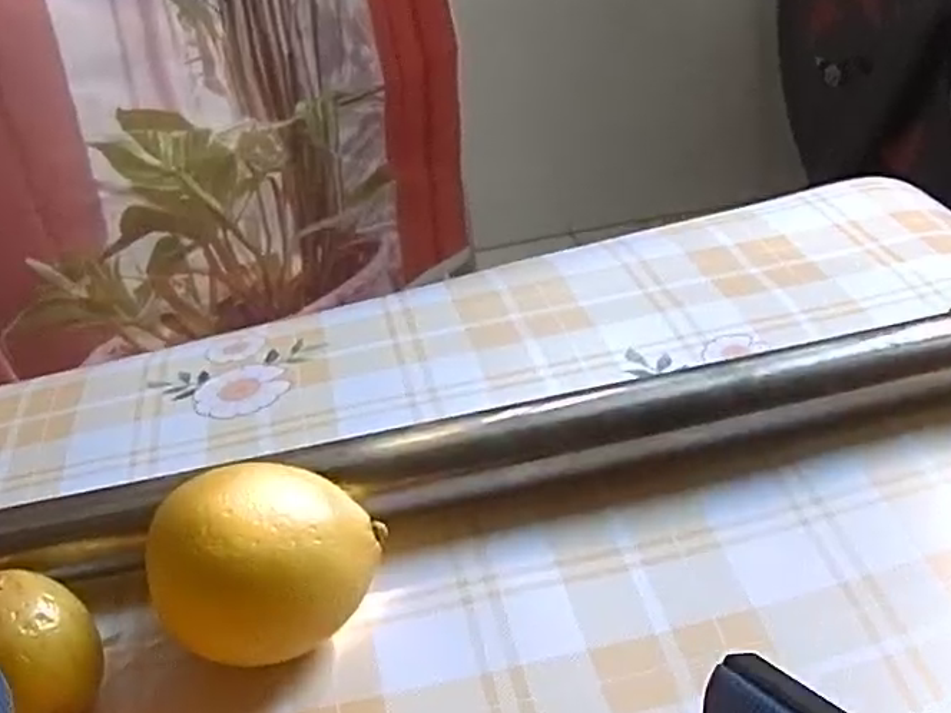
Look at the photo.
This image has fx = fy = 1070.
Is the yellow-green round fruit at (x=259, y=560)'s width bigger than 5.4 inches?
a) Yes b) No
b)
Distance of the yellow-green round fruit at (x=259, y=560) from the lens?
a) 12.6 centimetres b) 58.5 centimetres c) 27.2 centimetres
c)
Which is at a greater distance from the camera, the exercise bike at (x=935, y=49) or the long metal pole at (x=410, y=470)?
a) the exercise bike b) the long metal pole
a)
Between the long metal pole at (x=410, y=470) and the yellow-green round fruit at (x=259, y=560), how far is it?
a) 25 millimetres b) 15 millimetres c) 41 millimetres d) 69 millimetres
d)
